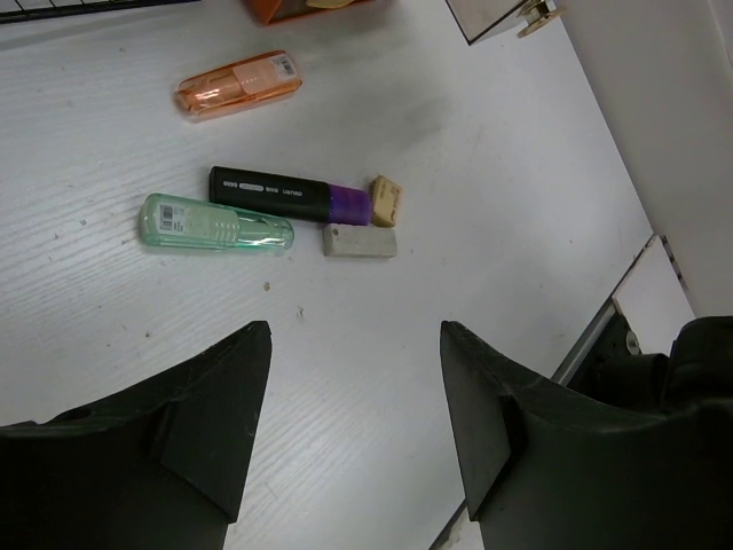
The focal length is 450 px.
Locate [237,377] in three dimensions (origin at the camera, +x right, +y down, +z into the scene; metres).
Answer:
(-0.034, 0.024, 0.114)

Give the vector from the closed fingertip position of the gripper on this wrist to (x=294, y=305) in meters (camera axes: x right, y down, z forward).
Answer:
(-0.040, -0.001, 0.128)

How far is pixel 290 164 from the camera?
0.969ft

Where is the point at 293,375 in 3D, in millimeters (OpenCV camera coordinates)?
(-45, 56, 268)

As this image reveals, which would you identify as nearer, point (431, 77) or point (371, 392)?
point (371, 392)

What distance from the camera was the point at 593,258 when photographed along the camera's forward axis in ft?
1.704

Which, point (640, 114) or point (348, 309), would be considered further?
point (640, 114)

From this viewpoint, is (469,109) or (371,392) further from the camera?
(469,109)

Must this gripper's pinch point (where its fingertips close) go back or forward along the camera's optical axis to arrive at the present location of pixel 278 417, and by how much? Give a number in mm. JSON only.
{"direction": "forward", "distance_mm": 108}

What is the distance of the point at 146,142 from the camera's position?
24.2 centimetres

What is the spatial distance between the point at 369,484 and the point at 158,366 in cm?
14.9

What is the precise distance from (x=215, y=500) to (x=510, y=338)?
1.116 feet

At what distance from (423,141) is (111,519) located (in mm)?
360

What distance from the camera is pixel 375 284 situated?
1.043 feet

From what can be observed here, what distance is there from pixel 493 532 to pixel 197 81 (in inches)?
10.46

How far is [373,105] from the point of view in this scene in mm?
353

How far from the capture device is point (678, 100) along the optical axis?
568mm

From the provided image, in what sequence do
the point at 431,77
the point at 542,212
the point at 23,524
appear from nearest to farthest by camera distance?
1. the point at 23,524
2. the point at 431,77
3. the point at 542,212

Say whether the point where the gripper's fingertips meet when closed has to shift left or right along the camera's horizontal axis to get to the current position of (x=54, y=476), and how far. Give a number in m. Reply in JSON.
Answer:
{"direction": "left", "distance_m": 0.031}

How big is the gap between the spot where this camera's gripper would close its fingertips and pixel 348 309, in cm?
15.2

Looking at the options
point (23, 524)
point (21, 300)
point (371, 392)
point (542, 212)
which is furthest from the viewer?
point (542, 212)

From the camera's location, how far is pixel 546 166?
49.6 cm

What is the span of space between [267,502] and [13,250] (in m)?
0.176

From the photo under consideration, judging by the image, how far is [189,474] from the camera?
0.276 feet

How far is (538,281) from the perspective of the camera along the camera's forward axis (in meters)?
0.443

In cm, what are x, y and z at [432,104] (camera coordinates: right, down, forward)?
(5.6, -15.7, 39.7)

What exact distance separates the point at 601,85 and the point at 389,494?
604 millimetres
